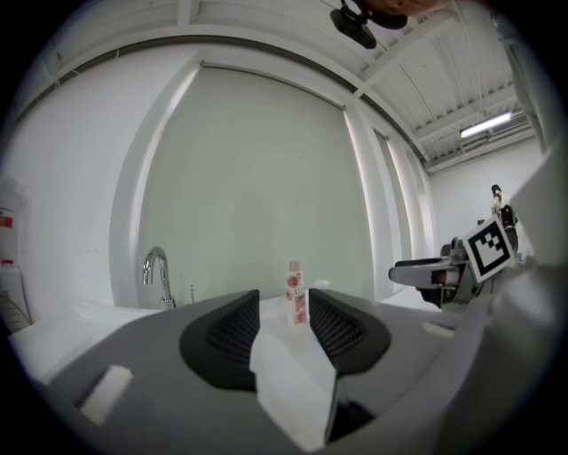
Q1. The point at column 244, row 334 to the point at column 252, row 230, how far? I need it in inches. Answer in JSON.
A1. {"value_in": 22.2}

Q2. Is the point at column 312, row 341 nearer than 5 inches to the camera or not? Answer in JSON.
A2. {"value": false}

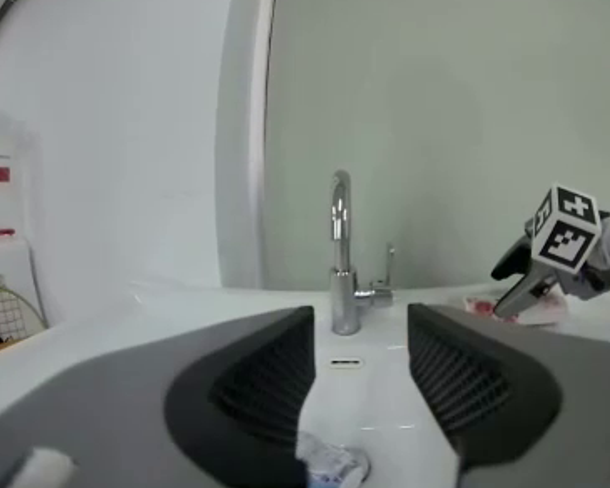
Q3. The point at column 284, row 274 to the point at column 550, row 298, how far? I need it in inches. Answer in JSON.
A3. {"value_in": 22.3}

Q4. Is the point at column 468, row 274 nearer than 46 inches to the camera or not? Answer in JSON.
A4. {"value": true}

